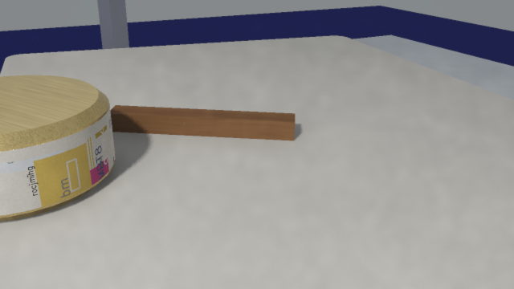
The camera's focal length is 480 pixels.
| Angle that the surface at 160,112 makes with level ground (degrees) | 2 |
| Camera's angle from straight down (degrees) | 66 |
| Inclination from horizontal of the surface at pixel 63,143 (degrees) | 90 |
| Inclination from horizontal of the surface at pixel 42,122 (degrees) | 2 |
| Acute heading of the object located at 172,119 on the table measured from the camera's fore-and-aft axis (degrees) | 87 |
